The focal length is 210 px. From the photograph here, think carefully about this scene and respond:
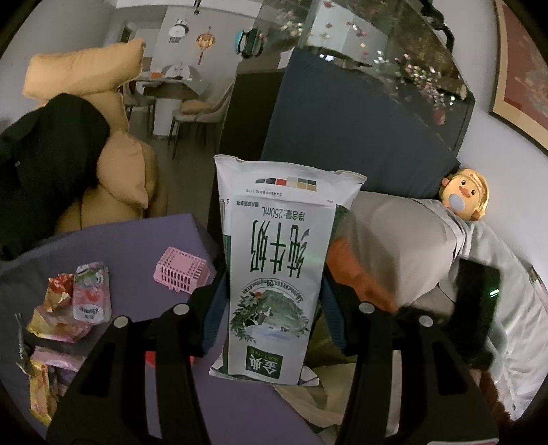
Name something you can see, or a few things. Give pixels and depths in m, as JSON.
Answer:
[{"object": "pink basket", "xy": [182, 274], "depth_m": 0.280}, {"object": "milk carton", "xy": [277, 260], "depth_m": 0.105}]

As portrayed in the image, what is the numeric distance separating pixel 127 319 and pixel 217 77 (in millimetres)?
4350

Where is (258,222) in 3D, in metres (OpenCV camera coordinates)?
(-0.006, 0.002, 0.105)

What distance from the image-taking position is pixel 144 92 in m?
1.905

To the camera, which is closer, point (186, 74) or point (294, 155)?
point (294, 155)

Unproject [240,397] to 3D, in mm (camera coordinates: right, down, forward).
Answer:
(-37, 216, 185)

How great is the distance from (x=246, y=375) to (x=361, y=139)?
1.620ft

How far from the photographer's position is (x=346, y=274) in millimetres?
212

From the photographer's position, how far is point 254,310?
106mm

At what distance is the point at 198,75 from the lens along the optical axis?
2269 mm

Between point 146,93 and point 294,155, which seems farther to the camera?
point 146,93

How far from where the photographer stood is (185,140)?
2435mm

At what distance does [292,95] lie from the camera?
1.072 ft

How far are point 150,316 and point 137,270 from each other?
92 mm

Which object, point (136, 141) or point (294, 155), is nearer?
point (294, 155)

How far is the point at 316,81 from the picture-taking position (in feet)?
1.051

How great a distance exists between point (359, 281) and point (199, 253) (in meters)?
0.279

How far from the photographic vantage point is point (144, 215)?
48.5cm
